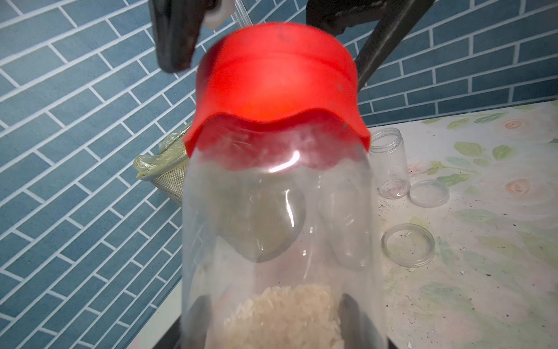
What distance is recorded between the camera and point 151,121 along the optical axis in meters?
0.522

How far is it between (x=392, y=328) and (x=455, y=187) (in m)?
0.255

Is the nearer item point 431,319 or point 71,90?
point 431,319

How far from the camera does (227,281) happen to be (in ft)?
0.192

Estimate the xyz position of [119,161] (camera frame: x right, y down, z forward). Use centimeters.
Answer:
(-37.9, -5.9, 48.3)

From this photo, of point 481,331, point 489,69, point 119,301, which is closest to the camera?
point 481,331

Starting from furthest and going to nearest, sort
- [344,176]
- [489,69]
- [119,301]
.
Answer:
1. [119,301]
2. [489,69]
3. [344,176]

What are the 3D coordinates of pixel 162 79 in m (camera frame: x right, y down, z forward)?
(-0.299, -0.272, 0.530)

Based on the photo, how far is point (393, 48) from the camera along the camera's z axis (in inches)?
3.15

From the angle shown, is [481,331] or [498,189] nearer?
[481,331]

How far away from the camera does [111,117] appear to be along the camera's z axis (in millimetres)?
467

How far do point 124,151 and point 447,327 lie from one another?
0.677 m

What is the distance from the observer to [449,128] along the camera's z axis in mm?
437

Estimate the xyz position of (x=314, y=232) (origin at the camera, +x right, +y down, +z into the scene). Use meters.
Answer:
(0.014, 0.014, 0.063)

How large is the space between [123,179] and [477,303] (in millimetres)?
688

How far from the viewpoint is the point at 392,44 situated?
79 mm

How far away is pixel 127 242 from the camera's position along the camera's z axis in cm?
50.5

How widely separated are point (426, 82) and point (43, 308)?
1.004m

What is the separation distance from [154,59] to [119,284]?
1.806ft

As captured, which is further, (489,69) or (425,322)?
(489,69)

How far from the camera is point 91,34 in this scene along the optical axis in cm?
43.6

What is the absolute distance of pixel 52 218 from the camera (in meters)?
0.410

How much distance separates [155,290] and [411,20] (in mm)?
702
